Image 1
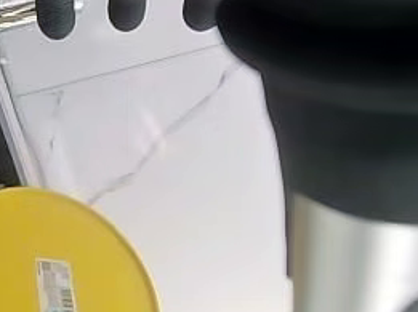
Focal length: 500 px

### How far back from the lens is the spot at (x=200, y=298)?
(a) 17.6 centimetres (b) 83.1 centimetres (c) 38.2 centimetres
(b) 83.1 centimetres

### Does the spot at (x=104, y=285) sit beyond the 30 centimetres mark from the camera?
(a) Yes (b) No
(a) Yes

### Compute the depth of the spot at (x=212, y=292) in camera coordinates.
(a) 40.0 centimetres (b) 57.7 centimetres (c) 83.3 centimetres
(c) 83.3 centimetres

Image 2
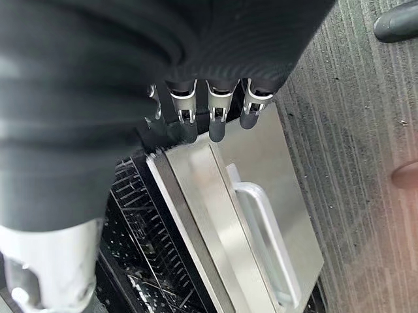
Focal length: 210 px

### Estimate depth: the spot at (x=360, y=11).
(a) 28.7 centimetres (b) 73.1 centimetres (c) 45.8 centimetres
(c) 45.8 centimetres

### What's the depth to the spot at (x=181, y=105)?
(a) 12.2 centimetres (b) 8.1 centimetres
(a) 12.2 centimetres

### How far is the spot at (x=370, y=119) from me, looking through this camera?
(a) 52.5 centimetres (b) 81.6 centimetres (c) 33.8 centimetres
(a) 52.5 centimetres

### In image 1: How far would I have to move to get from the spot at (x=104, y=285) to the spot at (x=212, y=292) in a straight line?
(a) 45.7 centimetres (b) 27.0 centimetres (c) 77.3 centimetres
(a) 45.7 centimetres

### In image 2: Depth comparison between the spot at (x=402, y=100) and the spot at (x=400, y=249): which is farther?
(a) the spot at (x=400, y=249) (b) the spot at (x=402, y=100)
(a) the spot at (x=400, y=249)

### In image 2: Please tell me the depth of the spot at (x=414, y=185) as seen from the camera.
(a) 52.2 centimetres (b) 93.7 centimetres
(a) 52.2 centimetres

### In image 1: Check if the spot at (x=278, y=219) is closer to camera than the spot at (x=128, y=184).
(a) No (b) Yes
(a) No

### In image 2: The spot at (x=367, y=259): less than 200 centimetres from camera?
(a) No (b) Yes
(b) Yes

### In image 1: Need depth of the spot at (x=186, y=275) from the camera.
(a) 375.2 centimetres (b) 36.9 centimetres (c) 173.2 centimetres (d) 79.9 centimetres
(d) 79.9 centimetres

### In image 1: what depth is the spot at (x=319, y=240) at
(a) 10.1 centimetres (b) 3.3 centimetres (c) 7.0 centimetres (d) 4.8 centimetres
(c) 7.0 centimetres

